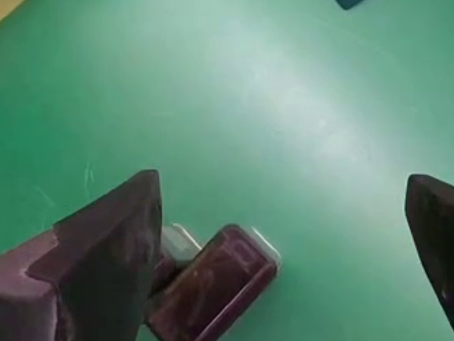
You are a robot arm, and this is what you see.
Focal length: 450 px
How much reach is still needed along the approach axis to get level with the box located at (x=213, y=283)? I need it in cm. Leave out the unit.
5.9
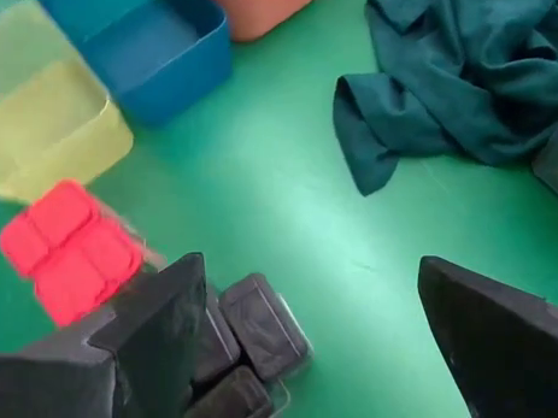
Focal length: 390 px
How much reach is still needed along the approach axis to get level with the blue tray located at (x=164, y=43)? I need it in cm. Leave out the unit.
37.6
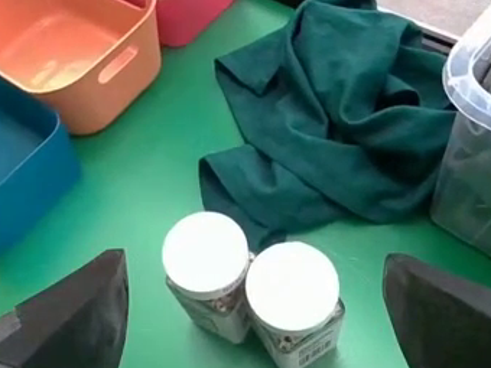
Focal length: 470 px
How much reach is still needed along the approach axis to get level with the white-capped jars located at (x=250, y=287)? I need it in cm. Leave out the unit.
10.3
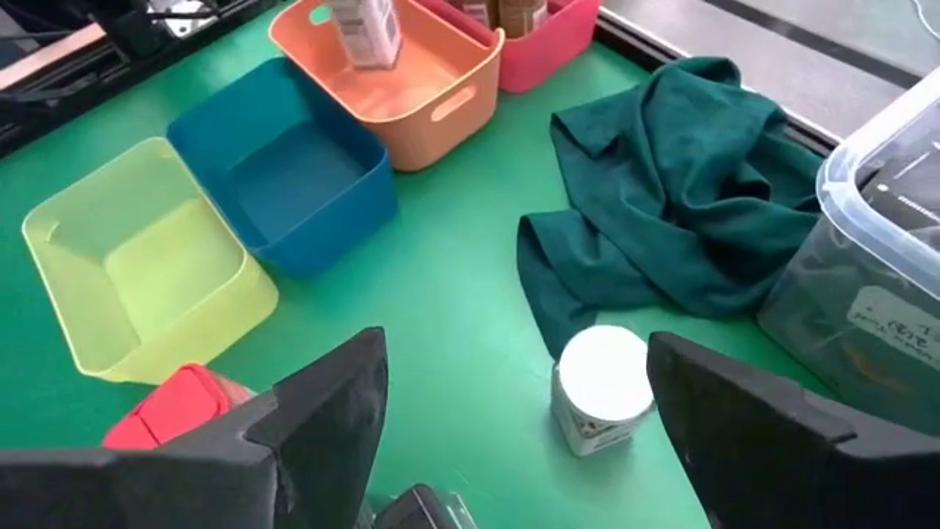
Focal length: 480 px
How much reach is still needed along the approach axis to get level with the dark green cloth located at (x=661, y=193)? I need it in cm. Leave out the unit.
24.0
